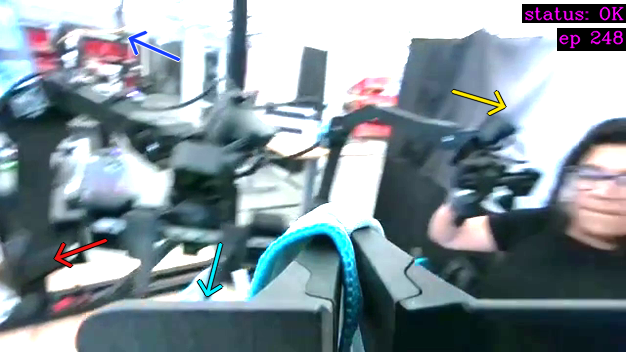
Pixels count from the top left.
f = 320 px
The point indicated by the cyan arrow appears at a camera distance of 11 inches.
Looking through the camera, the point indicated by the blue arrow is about 169 inches away.
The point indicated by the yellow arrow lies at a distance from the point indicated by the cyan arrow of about 90 inches.
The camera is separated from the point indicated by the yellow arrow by 81 inches.
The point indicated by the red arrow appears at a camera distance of 22 inches.
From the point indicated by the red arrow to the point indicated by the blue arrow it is 187 inches.
